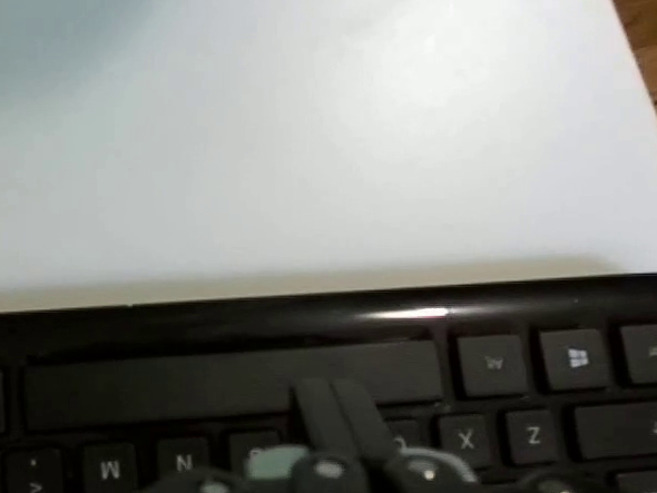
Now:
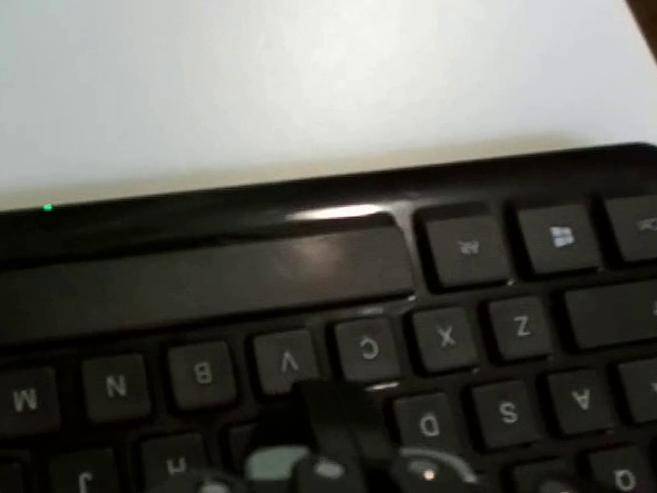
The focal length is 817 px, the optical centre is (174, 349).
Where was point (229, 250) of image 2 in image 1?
[287, 354]
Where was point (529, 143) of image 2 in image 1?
[561, 264]
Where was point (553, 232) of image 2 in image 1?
[571, 353]
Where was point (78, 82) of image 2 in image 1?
[170, 193]
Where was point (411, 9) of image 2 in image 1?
[465, 137]
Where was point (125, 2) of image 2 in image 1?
[214, 123]
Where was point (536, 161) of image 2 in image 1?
[562, 288]
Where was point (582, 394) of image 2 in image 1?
out of view
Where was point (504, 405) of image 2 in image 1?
out of view
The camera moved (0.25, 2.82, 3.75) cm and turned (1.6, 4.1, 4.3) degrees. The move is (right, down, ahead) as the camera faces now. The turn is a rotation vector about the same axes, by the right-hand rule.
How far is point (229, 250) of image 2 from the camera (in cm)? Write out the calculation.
Same point in image 1: (287, 354)
Lens distortion: small
With the camera's turn undone = (287, 354) rotated by (-1.6, -4.1, -4.3) degrees = (229, 370)
Shift in y = 370 - 250 = 120 px
Pixels from centre = 370 - 349 = 21 px
Depth = (focal length * move down - pixels from centre * move ahead) / shift = (817 * 2.82 - 21 * 3.75) / 120 = (2303.94 - 78.75) / 120 = 2225.19 / 120 = 18.5 cm
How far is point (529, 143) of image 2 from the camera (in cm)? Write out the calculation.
Same point in image 1: (561, 264)
Lens distortion: small
With the camera's turn undone = (561, 264) rotated by (-1.6, -4.1, -4.3) degrees = (484, 264)
Shift in y = 264 - 143 = 121 px
Pixels from centre = 264 - 349 = -85 px
Depth = (focal length * move down - pixels from centre * move ahead) / shift = (817 * 2.82 - (-85) * 3.75) / 121 = (2303.94 - (-318.75)) / 121 = 2622.69 / 121 = 21.7 cm
